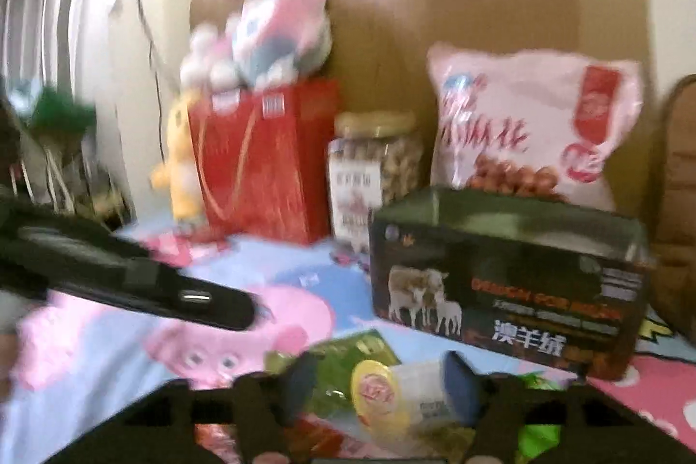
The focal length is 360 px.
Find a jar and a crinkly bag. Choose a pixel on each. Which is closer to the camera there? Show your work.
Jar: pixel (374, 158), depth ≈ 34.7 cm
Crinkly bag: pixel (530, 123), depth ≈ 30.1 cm
Comparison: 30.1 < 34.7
Closer to the camera: crinkly bag
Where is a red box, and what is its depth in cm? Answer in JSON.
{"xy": [259, 147], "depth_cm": 39.0}
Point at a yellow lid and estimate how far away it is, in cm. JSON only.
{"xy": [377, 123], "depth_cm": 34.1}
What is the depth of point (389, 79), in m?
0.411
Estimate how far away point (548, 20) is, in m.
0.285
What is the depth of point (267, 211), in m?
0.433
